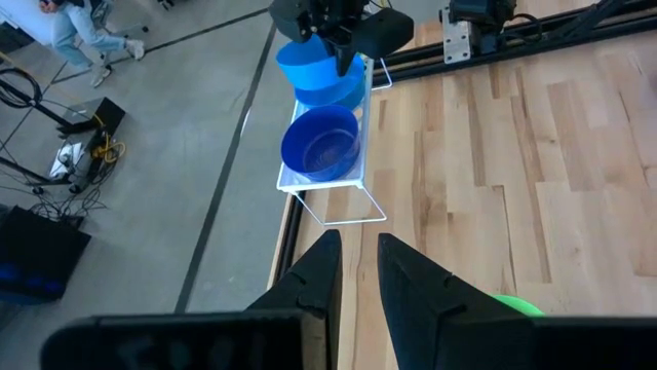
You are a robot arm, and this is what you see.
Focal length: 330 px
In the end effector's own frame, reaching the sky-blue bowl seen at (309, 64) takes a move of 4.1 cm to the left, 6.0 cm up and 38.6 cm forward.
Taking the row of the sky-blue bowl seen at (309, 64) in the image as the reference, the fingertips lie below it.
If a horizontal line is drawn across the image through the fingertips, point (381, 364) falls below it.
